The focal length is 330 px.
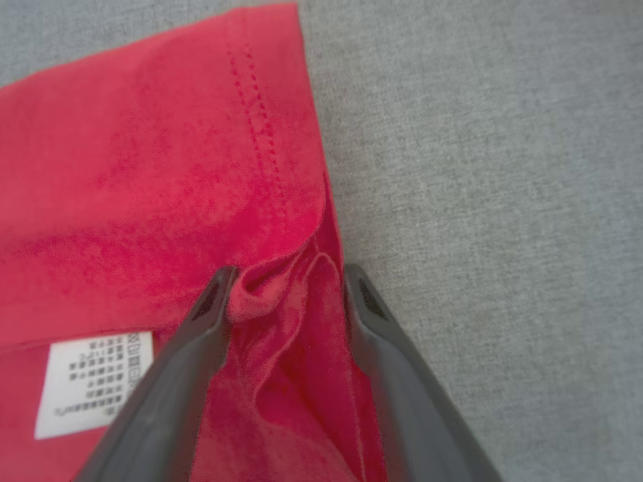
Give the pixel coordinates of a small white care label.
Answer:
(94, 381)

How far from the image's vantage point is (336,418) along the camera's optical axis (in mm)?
90

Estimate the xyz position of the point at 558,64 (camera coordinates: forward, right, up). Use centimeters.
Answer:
(10.3, 7.0, 5.2)

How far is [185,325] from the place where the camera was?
0.254ft

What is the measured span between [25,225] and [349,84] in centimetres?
10.9

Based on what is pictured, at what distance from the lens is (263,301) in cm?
8.9

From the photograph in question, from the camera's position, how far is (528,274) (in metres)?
0.094

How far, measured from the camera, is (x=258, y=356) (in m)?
0.092

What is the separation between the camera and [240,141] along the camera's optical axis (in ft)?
0.303

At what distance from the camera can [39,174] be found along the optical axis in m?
0.097

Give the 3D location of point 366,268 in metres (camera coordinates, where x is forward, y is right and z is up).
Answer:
(0.095, 0.012, -0.008)

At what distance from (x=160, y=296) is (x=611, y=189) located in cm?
13.4

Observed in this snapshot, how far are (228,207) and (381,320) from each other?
0.171ft

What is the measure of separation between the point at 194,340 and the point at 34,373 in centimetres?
7.0

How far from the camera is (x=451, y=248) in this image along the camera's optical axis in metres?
0.095
